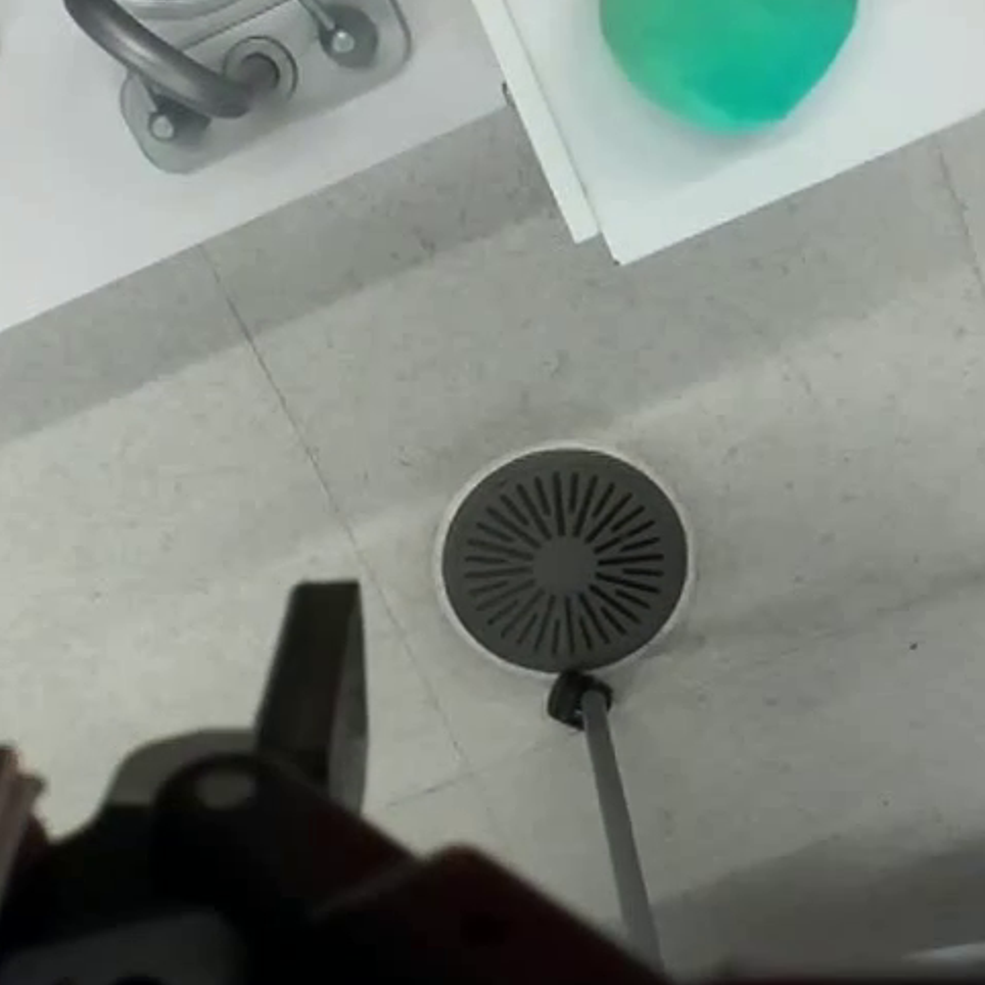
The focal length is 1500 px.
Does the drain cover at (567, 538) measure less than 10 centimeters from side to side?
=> Nope.
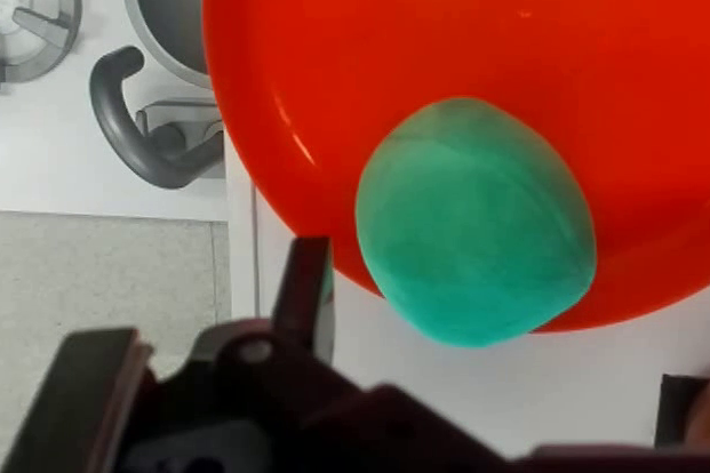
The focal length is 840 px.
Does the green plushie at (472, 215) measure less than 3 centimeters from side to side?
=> Nope.
